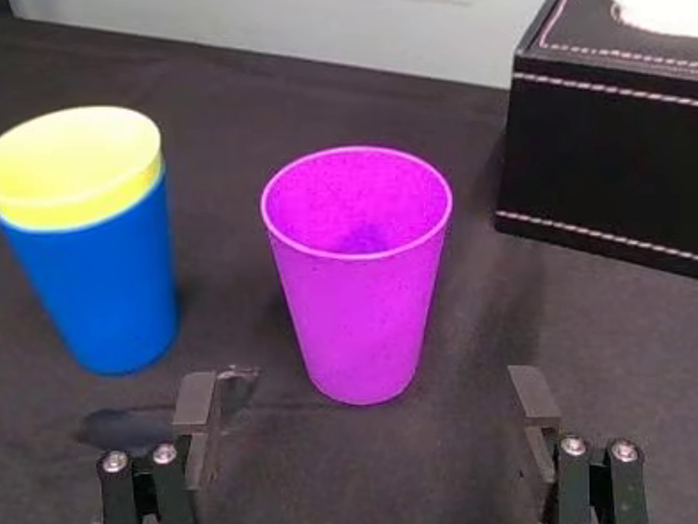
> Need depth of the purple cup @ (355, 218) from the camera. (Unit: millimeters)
276 millimeters.
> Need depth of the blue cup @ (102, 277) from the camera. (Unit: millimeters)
246 millimeters.
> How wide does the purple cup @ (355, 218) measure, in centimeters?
5.3 centimeters.
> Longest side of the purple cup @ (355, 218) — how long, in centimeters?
9.2 centimeters.
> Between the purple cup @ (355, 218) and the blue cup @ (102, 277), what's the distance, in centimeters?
9.7 centimeters.
